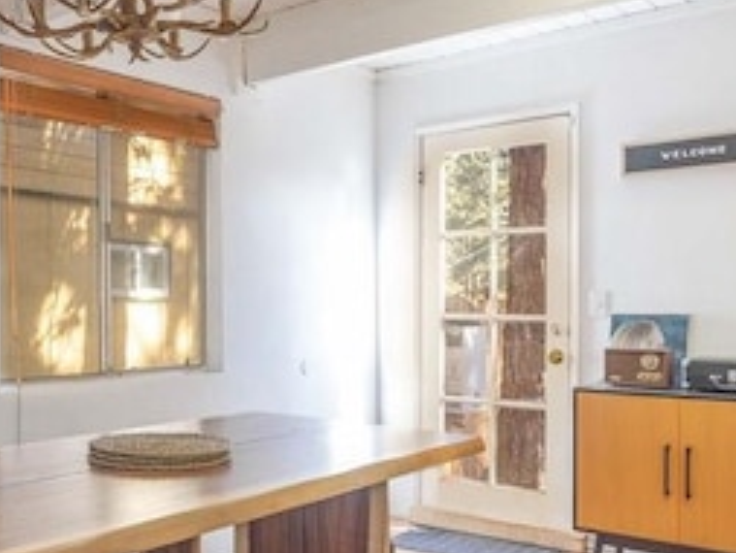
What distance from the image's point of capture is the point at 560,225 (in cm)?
466

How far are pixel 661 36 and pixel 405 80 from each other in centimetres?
128

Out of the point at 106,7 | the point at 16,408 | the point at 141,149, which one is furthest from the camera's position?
the point at 141,149

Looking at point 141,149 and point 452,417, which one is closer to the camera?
point 141,149

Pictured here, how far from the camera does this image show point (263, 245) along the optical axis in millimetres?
4287

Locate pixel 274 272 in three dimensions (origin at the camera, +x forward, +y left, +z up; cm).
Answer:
(435, 47, 2)

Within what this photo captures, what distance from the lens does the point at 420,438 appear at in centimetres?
268

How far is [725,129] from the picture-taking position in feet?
14.1

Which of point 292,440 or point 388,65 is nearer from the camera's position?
point 292,440

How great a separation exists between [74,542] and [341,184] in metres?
3.58

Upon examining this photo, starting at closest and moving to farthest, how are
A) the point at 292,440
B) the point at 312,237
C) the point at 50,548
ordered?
1. the point at 50,548
2. the point at 292,440
3. the point at 312,237

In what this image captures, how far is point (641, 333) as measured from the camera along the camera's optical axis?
439cm

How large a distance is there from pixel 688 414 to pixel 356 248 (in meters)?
1.87

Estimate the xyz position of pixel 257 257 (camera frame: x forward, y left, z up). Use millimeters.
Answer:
(4243, 542, 87)

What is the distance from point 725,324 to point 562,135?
3.77ft

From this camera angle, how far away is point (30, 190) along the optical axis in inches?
126

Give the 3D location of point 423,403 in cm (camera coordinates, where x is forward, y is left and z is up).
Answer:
(502, -27, -70)

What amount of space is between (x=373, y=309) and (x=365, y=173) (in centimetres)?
77

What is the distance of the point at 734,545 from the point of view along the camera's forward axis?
3.77m

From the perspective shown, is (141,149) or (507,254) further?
(507,254)

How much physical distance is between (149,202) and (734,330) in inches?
102

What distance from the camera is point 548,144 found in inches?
185

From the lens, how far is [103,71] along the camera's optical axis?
3.42 m
